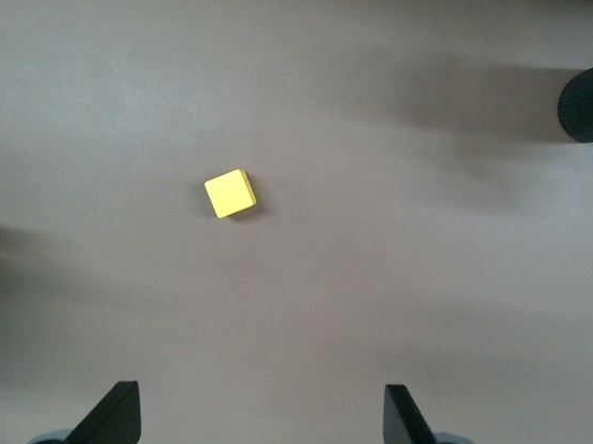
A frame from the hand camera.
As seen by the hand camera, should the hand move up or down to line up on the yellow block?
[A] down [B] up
B
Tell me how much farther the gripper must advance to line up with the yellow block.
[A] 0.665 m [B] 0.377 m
B
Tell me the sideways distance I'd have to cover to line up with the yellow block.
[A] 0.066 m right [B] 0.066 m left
B
